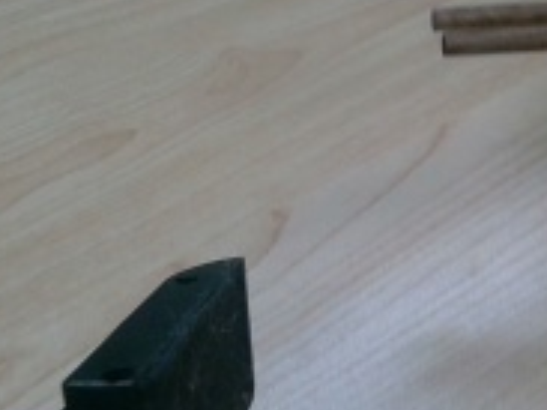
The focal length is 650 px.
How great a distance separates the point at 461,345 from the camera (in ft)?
0.54

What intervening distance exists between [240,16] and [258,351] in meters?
0.15

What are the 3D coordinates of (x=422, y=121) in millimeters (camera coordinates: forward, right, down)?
(220, 51, -29)

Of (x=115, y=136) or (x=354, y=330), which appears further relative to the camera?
(x=115, y=136)

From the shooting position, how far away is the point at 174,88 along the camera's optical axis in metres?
0.24

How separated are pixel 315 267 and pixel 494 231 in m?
0.06

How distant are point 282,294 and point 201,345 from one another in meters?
0.10

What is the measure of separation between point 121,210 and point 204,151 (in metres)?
0.03

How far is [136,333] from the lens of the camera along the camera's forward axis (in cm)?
8.1

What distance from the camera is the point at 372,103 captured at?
0.23 m

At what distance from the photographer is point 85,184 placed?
216mm

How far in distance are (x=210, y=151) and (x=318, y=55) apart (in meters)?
0.06

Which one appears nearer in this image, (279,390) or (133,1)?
(279,390)

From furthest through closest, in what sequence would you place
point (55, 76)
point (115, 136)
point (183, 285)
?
point (55, 76), point (115, 136), point (183, 285)

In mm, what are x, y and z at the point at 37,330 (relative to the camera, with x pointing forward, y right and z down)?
(183, -61, 34)

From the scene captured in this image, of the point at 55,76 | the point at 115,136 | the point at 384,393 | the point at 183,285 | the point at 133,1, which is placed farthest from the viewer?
the point at 133,1

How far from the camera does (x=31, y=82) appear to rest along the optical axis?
250 mm

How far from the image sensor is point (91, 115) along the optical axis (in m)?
0.24

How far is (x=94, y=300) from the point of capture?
188 millimetres

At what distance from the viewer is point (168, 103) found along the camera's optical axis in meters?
0.24

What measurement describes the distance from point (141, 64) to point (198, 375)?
0.19 meters

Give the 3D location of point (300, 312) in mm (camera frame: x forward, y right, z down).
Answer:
(177, 8, 29)
